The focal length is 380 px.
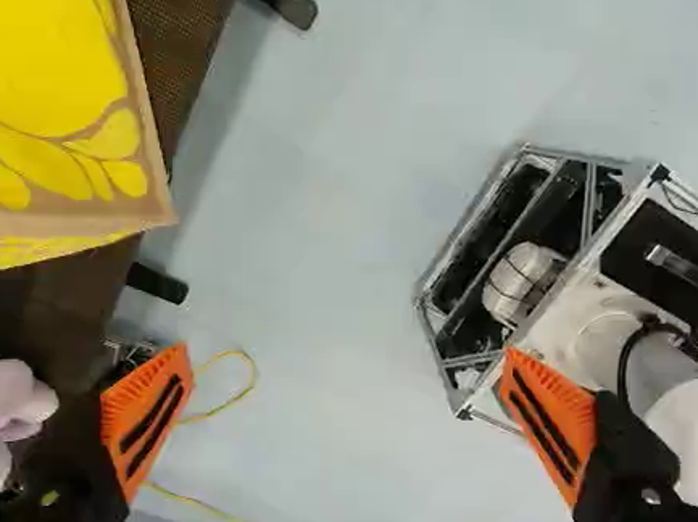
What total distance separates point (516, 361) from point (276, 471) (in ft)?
5.034

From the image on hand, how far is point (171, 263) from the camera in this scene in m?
1.154

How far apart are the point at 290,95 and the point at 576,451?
1050mm

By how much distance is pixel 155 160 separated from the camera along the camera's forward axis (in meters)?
0.444

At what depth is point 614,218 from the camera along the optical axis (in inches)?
22.78

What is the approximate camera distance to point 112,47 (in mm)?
381

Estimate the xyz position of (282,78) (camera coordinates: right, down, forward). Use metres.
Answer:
(-0.174, -0.476, 1.000)

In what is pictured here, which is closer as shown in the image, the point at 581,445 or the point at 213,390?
the point at 581,445

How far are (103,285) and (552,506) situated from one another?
6.026 feet

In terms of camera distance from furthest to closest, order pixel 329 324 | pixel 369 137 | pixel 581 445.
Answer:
1. pixel 329 324
2. pixel 369 137
3. pixel 581 445

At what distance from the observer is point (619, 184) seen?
625mm

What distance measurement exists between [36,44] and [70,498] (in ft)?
1.298

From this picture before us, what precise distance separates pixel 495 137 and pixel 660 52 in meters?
0.469

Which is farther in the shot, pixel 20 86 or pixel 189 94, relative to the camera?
pixel 189 94

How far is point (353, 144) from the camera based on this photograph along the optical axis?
1.064 m

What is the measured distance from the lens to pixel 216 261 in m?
1.158

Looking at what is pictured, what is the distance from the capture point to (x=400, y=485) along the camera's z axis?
1.478 metres

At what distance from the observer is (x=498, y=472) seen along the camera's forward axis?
146.3 cm

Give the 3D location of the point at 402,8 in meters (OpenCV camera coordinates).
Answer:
(0.130, -0.628, 0.962)

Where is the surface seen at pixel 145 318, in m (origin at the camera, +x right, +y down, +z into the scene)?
(-0.660, 0.185, 1.213)

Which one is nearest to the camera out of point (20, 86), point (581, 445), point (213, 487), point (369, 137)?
point (581, 445)

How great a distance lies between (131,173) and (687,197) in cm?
79.9

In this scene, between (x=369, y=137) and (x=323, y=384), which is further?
(x=323, y=384)
